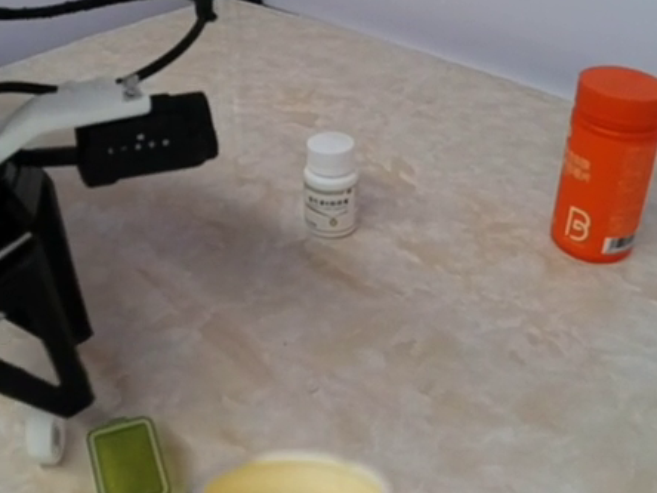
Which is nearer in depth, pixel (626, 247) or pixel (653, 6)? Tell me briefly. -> Comparing pixel (626, 247) and pixel (653, 6), the smaller distance from the camera belongs to pixel (626, 247).
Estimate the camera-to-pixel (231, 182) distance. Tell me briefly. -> Pixel (231, 182) lies at roughly 52.5 cm from the camera.
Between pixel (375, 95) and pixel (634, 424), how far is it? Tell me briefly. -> The Euclidean distance from pixel (634, 424) to pixel (375, 95) measures 39.1 cm.
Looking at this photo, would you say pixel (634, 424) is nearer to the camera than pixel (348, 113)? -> yes
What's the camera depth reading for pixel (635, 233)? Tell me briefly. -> Pixel (635, 233) appears at a camera distance of 44.3 cm.
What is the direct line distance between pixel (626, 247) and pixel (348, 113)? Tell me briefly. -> Measured point to point, pixel (626, 247) and pixel (348, 113) are 26.4 cm apart.
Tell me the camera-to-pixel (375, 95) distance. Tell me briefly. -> Pixel (375, 95) appears at a camera distance of 65.1 cm.
